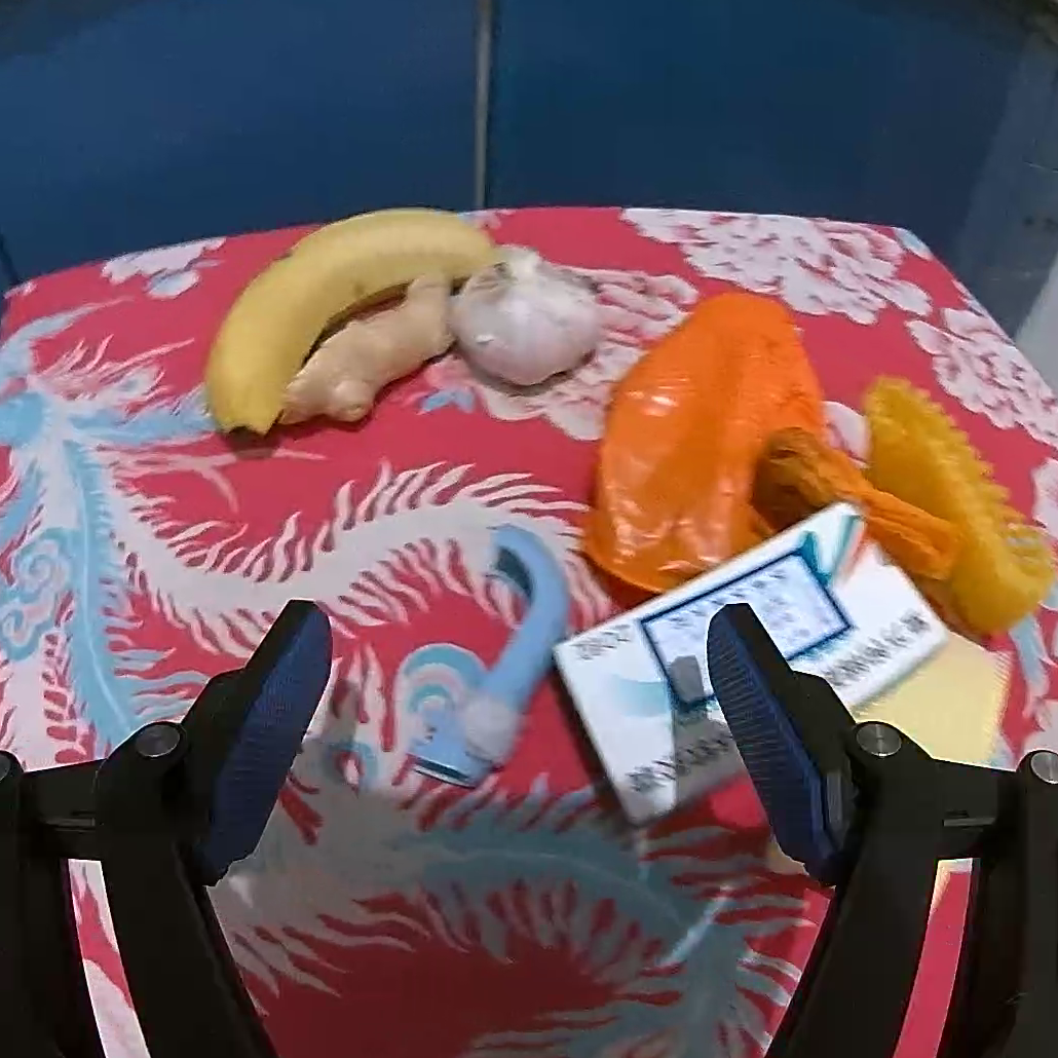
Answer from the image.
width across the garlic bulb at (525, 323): 2.0 inches
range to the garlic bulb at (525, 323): 8.5 inches
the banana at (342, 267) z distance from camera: 9.4 inches
